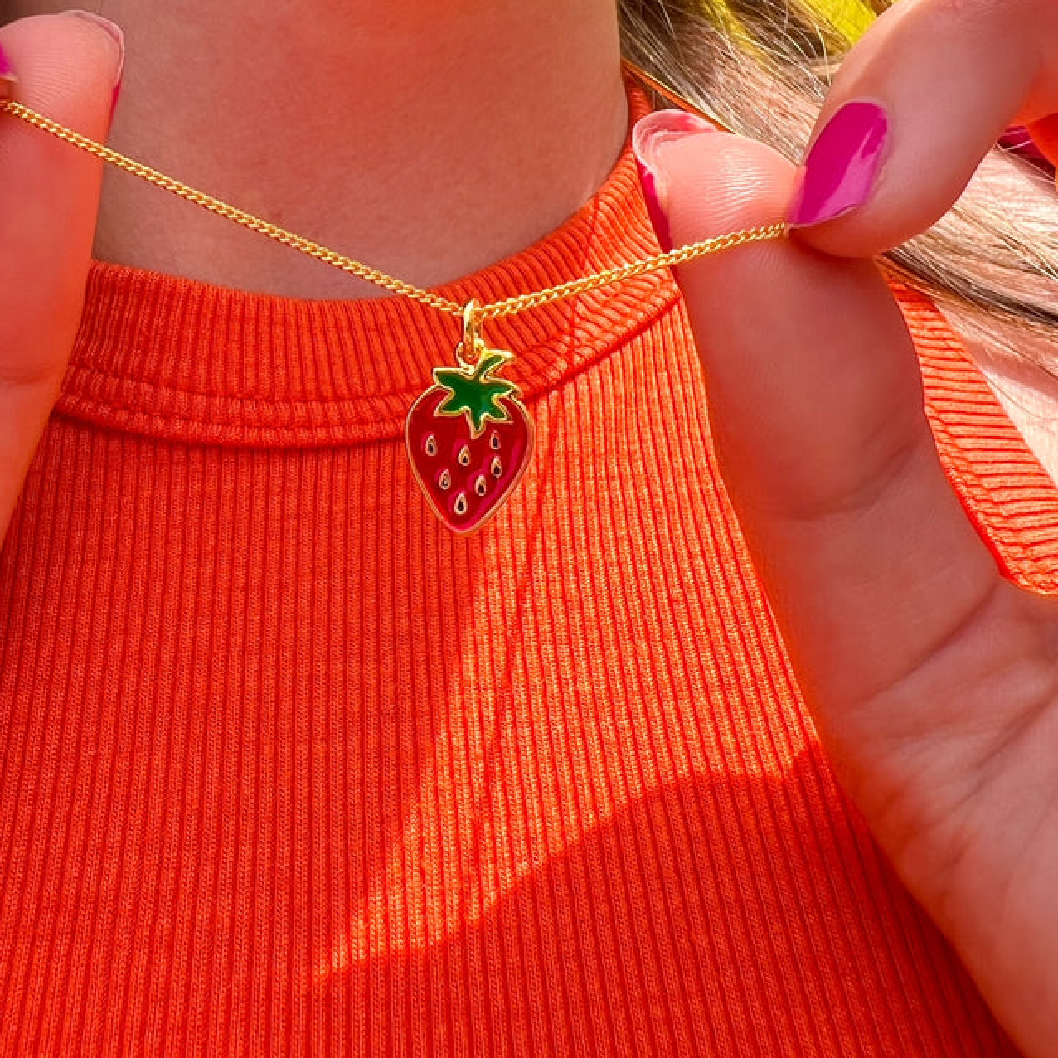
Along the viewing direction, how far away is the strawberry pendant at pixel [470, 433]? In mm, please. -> That's 249 mm.
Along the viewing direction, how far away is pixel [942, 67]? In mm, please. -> That's 217 mm.
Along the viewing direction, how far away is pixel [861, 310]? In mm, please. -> That's 221 mm.
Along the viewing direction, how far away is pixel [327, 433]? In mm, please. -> That's 267 mm.
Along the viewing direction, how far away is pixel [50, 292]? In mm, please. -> That's 224 mm.
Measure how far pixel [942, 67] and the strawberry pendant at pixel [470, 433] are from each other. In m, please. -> 0.060 m
